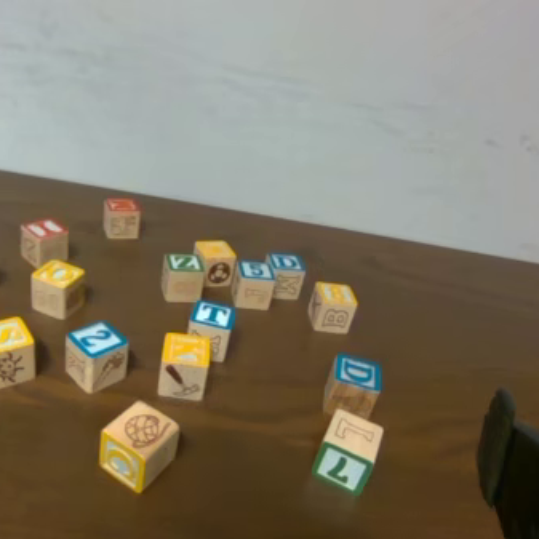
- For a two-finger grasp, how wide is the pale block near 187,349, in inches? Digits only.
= 1.1
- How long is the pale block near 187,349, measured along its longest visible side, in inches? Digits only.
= 1.6
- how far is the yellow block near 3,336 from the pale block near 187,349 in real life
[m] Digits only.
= 0.114
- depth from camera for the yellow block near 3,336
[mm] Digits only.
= 318
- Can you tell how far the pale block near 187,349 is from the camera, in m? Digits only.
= 0.336
